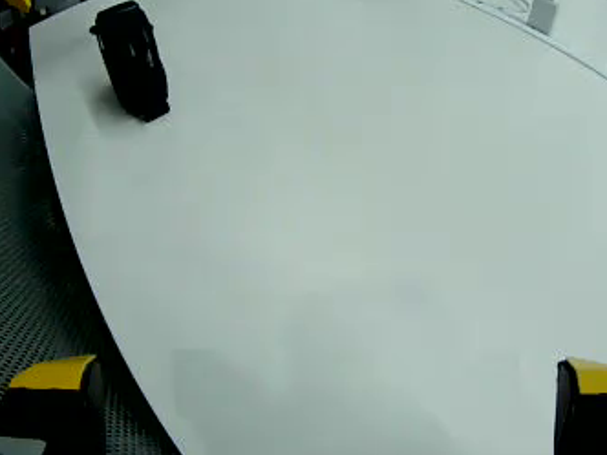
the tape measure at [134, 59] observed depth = 27.5 cm
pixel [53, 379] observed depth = 8.5 cm
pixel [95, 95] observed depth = 33.2 cm
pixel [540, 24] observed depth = 42.4 cm
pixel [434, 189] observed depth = 25.8 cm
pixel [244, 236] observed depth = 23.5 cm
